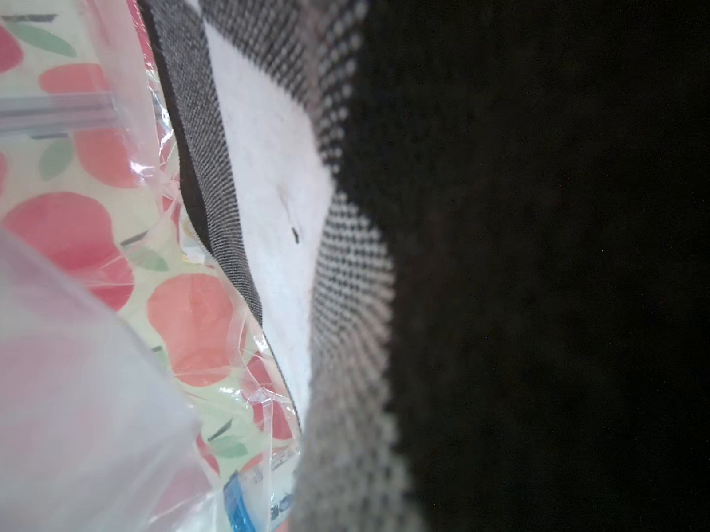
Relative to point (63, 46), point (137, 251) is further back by 12.2 centimeters.
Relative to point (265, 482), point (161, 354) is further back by 10.8 centimeters.
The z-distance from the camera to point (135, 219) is 52.1 centimeters.
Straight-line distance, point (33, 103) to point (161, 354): 38.1 centimeters.
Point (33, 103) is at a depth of 44.5 centimeters.
